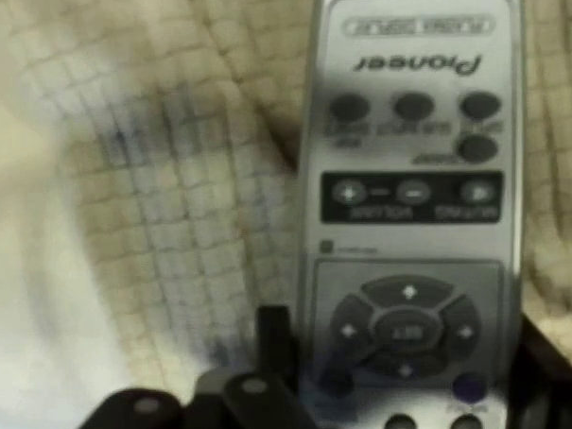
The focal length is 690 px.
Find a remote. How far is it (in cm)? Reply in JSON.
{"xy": [414, 238], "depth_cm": 14.4}
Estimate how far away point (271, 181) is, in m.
0.154
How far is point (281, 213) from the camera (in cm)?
15.6
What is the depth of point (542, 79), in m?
0.155
